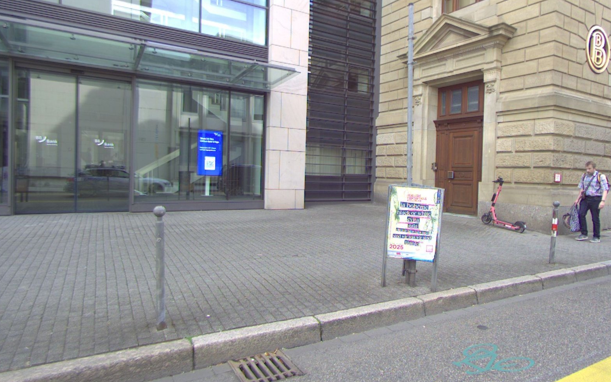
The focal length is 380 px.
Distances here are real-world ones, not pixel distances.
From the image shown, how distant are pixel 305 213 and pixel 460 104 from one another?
232 inches

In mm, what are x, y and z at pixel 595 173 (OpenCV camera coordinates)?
(6526, -373, 8334)

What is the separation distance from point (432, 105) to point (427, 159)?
171cm

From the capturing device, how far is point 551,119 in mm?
8982

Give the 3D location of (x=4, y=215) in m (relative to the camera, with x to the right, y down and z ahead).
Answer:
(-6.29, 0.49, 8.28)

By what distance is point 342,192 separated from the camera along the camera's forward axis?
543 inches

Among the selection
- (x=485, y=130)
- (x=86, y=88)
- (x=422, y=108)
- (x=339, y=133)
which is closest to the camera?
(x=485, y=130)

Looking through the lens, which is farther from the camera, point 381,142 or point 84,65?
point 381,142

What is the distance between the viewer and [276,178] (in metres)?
11.5

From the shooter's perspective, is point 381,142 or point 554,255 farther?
point 381,142

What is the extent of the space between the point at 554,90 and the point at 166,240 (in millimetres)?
9424

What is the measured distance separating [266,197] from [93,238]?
212 inches

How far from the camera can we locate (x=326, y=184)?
1352 centimetres

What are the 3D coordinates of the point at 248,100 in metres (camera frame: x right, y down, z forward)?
(-4.69, -7.21, 31.79)

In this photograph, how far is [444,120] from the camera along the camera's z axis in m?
12.1

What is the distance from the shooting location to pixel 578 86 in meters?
9.67

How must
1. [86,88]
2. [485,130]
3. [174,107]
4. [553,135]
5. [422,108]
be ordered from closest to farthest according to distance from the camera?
[553,135]
[485,130]
[422,108]
[86,88]
[174,107]

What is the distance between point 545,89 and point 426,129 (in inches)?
148

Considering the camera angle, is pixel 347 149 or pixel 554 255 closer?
pixel 554 255

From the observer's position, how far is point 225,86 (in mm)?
10862

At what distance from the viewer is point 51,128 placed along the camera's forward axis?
23930mm

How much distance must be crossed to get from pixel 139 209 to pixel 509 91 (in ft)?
33.0

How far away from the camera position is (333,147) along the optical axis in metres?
14.3
